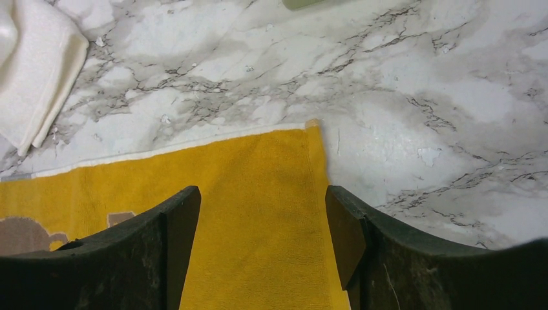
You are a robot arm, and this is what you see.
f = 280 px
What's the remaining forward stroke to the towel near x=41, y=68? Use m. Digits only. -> 0.193
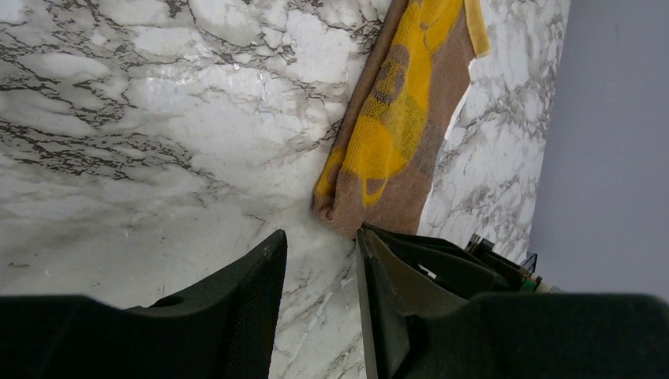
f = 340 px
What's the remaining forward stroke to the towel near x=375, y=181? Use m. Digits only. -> 0.097
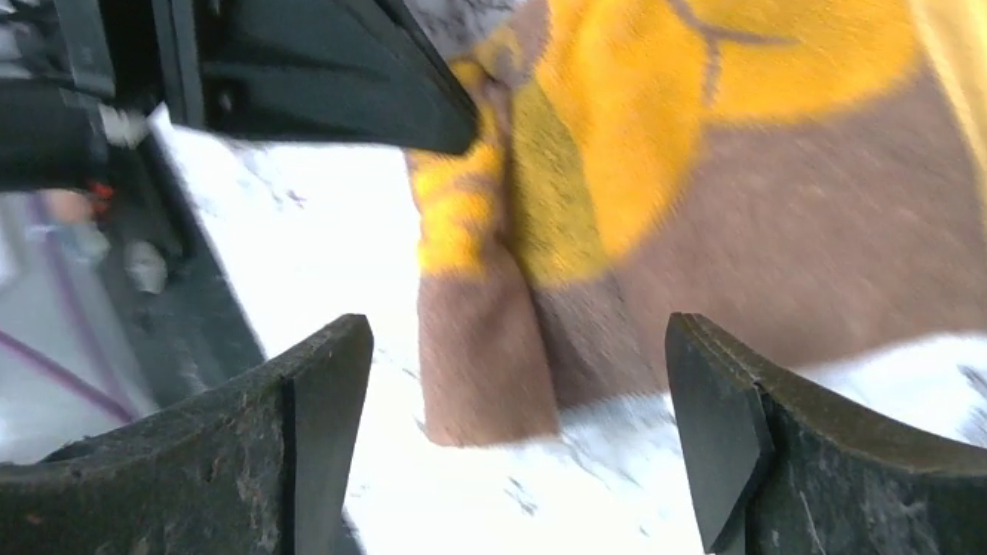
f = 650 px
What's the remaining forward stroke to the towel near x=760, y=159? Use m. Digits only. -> 0.044
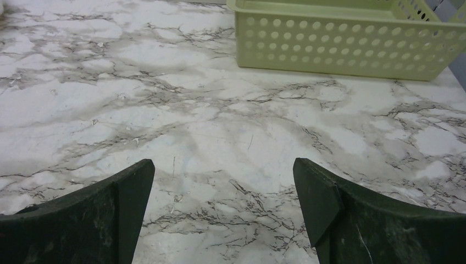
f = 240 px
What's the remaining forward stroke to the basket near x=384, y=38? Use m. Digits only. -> 0.172
